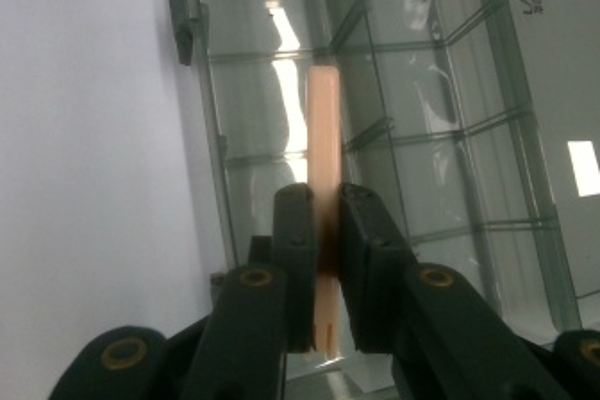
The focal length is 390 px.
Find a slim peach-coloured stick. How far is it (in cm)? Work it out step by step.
Pixel: (322, 95)
Endpoints: (324, 66), (324, 350)
Apparent size = 350 - 66 = 284 px
Physical size ≈ 6.6 cm
Depth = focal length * physical size / apparent size = 390 * 6.6 / 284 = 9.1 cm
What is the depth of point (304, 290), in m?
0.073
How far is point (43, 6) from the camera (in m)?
0.166
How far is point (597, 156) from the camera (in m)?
0.204
